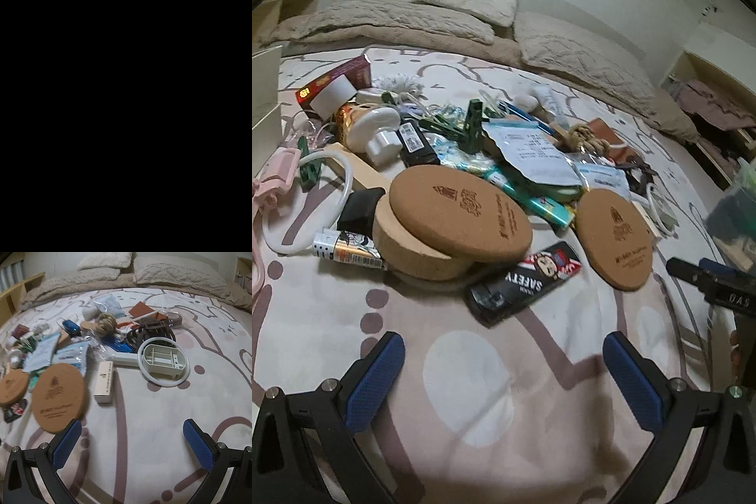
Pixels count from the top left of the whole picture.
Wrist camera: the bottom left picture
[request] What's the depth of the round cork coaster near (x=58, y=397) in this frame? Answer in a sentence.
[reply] It's about 13.6 cm away.
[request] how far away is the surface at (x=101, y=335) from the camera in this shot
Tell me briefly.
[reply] 21.6 cm.
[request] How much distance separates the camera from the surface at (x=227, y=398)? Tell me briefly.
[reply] Maybe 13.1 cm.
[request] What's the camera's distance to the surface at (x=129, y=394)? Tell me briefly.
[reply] Maybe 15.3 cm.
